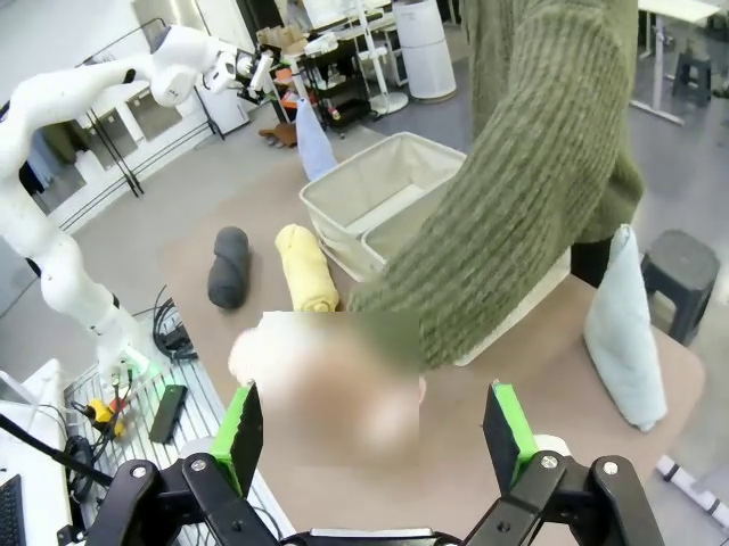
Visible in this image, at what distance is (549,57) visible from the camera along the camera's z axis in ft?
0.92

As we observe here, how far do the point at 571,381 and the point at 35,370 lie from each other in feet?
11.23

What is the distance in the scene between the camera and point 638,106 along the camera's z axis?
96.83 inches

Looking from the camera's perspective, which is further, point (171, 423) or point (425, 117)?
point (425, 117)

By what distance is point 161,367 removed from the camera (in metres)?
0.96

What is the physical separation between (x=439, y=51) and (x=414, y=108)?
535 mm

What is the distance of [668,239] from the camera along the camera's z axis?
1216mm

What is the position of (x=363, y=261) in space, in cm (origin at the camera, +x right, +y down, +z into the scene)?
(-0.2, -3.6, 69.9)

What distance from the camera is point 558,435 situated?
19.26 inches

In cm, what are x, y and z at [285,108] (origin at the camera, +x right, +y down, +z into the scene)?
(-74.7, -163.1, 360.3)

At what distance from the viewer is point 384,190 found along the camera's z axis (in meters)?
0.91

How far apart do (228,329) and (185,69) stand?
21.32 inches

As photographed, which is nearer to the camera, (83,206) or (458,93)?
(458,93)

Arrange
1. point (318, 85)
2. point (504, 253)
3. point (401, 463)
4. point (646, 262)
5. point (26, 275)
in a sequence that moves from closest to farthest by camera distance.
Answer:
1. point (504, 253)
2. point (401, 463)
3. point (646, 262)
4. point (318, 85)
5. point (26, 275)

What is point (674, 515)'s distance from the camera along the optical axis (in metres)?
0.95

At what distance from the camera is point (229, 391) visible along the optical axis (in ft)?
2.27

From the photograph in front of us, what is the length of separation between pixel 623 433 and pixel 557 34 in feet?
1.60

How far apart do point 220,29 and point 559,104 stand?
4534 millimetres

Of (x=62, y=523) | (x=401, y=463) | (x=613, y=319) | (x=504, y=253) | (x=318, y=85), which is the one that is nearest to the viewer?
(x=504, y=253)

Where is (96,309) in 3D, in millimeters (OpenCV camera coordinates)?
(-630, 65, 829)

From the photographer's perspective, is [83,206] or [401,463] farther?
[83,206]

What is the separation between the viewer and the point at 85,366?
226.5 cm

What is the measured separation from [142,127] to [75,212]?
45.63 inches
